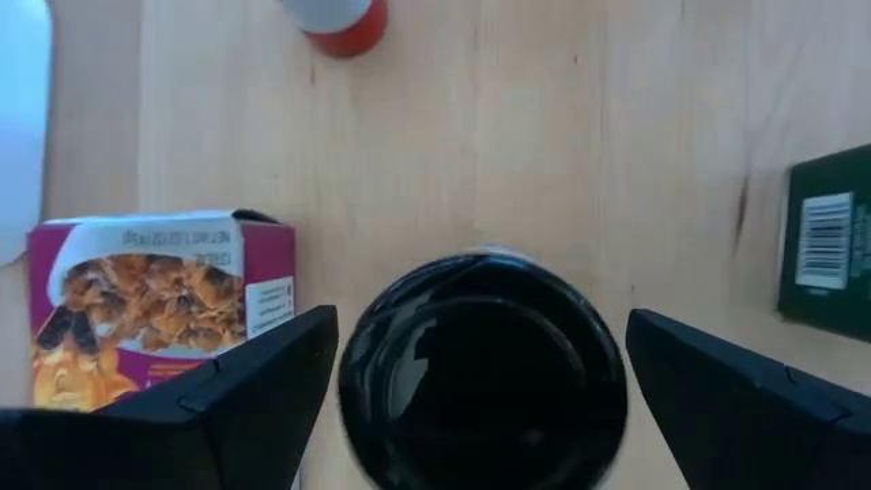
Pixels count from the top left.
In gripper-forward terms, how far away is the dark green box at pixel [830, 245] from the tips, in mm? About 32 millimeters
how far forward along the gripper's pointing direction is the maroon box at pixel [150, 306] relative to the finger tips
(Unit: mm) About 27 millimeters
wrist camera vertical offset from the gripper axis to the dark green box at pixel [830, 245]
(Unit: mm) Up 10 millimeters
For alignment with the dark green box at pixel [830, 245], would you move the gripper left or right? Right
Lateral offset, tool tip to the maroon box at pixel [150, 306], in mm? Left 102 millimeters
